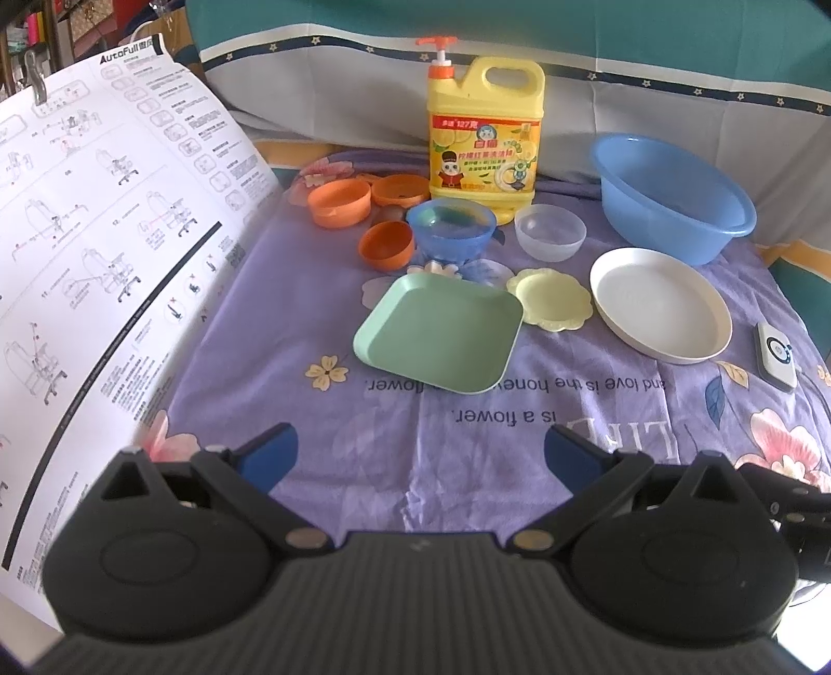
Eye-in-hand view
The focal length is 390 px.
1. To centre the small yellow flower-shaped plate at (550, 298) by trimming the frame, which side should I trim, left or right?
Left.
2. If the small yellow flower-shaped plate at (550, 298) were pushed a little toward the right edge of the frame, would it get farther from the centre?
Yes.
